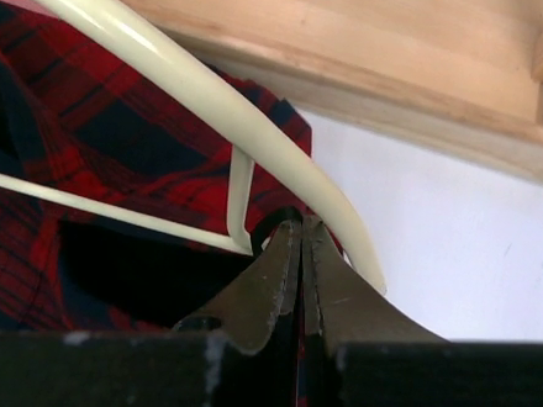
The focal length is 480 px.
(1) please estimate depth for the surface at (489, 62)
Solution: 41.7 cm from the camera.
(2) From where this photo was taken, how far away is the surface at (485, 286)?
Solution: Estimated at 36.1 cm.
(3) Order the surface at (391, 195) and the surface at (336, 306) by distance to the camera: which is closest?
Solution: That's the surface at (336, 306).
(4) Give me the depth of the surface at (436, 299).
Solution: Around 35.2 cm.
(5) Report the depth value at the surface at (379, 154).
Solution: The surface at (379, 154) sits about 40.8 cm away.
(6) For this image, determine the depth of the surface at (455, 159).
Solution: About 41.3 cm.
